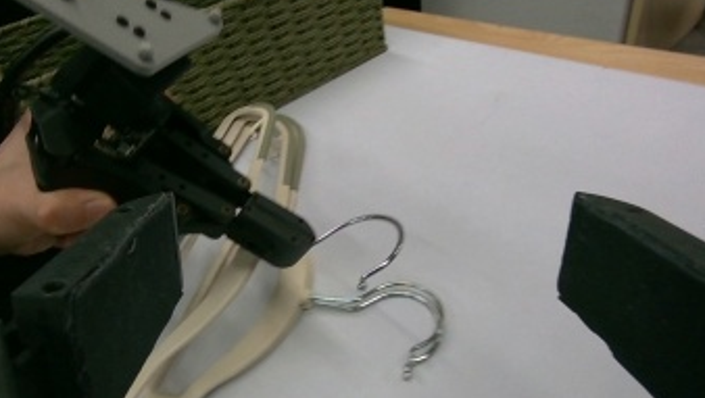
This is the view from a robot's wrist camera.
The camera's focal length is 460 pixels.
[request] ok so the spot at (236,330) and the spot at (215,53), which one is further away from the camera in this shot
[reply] the spot at (215,53)
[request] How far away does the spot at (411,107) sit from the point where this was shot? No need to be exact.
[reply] 17 inches
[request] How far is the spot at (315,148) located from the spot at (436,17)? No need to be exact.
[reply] 14 inches
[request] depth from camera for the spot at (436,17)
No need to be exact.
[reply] 25 inches
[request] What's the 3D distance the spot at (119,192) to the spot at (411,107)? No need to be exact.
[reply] 11 inches
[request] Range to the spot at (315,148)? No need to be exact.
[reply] 16 inches
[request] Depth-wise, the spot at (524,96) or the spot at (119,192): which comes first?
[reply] the spot at (119,192)
